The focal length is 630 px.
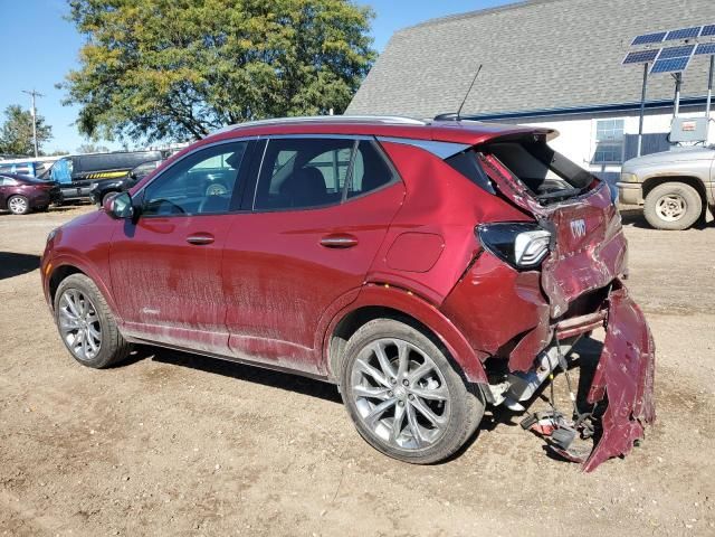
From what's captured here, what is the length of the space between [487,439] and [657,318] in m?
3.05

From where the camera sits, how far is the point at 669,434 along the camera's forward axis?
3.57m

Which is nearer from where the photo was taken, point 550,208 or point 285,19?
point 550,208

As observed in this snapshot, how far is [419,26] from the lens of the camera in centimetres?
2511

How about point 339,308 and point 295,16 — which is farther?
point 295,16

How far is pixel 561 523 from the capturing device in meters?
2.83

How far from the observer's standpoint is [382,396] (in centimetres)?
342

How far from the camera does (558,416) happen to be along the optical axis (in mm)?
3461

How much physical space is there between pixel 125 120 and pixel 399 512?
28.0m

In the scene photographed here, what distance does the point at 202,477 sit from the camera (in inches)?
132

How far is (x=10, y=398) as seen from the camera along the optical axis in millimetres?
4473

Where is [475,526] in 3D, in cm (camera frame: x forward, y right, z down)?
(284, 54, 117)

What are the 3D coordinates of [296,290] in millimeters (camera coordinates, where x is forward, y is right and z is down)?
(3574, -348, 125)

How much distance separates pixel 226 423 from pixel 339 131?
194cm

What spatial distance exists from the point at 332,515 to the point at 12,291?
661cm

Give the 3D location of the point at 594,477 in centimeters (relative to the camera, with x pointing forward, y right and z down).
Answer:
(317, 120, 106)

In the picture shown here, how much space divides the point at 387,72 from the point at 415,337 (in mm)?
22038

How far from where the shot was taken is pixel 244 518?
298cm

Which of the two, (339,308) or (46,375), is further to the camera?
(46,375)

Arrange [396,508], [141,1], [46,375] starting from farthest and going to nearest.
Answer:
[141,1], [46,375], [396,508]

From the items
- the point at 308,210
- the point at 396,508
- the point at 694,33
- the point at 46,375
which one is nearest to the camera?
the point at 396,508

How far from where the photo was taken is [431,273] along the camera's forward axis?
3.05 meters

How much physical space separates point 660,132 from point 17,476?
16.9 metres
